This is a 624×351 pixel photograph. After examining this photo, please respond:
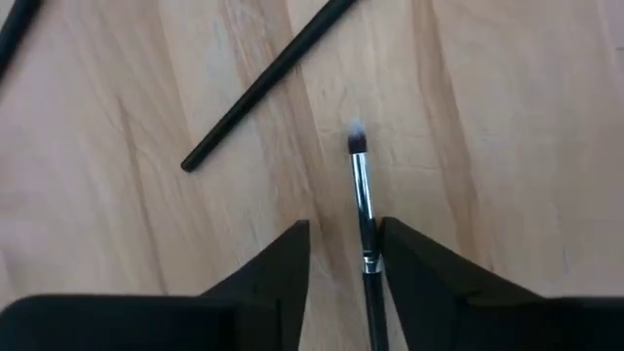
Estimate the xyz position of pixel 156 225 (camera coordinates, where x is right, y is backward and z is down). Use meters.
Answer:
(-0.058, -0.115, 0.018)

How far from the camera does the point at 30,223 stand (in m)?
0.119

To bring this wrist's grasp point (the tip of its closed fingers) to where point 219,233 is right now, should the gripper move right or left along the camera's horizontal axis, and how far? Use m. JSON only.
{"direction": "left", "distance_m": 0.045}

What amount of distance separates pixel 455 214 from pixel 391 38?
63mm

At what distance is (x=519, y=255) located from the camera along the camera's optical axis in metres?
0.108

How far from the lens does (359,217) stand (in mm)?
107

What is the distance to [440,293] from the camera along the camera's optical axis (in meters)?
0.066

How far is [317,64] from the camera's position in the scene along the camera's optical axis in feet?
0.345

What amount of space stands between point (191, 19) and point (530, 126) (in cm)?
11.9

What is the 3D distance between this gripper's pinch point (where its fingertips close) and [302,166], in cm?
2.6

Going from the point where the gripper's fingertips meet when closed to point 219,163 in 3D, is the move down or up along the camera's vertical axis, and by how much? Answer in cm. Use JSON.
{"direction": "up", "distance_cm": 2.3}

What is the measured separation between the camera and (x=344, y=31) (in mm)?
103

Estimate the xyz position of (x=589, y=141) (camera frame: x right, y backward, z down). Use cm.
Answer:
(9.1, -10.2, -1.1)

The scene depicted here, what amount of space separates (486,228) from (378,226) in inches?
1.45

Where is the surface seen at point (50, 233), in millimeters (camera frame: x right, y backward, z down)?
(-100, -119, 22)

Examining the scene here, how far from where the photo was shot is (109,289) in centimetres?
12.0

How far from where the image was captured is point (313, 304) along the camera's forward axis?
11.5 centimetres

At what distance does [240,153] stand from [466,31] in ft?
0.279

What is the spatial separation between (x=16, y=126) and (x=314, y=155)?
11.1cm

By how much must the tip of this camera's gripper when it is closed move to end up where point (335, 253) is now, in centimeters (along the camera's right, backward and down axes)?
(-0.3, -0.3, 0.9)

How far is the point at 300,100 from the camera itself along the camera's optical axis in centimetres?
10.7

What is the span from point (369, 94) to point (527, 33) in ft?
0.176
